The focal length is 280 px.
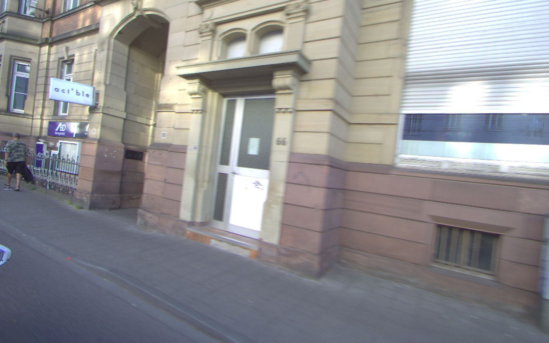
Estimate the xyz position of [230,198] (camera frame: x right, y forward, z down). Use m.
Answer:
(-0.89, 5.55, 0.37)

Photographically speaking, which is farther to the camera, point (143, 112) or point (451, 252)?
point (143, 112)

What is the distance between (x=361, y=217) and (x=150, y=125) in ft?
23.6

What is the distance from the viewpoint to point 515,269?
3.73 m

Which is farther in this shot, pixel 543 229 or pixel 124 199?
pixel 124 199

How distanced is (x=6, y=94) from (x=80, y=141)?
16.9 feet

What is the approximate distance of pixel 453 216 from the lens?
410 cm

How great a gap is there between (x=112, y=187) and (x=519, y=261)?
352 inches

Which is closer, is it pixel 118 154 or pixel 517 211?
pixel 517 211

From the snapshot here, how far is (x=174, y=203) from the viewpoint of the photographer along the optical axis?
5828 mm

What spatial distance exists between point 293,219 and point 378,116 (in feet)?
7.28

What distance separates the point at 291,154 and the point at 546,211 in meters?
3.43

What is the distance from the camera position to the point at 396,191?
14.8 feet

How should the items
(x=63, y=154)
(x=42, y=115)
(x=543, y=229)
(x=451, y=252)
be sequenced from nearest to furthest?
(x=543, y=229), (x=451, y=252), (x=63, y=154), (x=42, y=115)

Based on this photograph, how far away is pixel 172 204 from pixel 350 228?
3589 mm

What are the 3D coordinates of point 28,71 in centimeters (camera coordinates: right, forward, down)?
(-1193, 1361, -501)

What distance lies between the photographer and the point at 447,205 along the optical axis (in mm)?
4159

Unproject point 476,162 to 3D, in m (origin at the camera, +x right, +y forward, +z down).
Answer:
(3.04, 4.27, -0.25)

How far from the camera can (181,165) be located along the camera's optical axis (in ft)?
19.0

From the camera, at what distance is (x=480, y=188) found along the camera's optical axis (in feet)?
13.0

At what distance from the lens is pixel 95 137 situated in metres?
7.72

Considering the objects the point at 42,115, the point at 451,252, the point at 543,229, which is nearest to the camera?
the point at 543,229

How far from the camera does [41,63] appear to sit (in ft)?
38.2
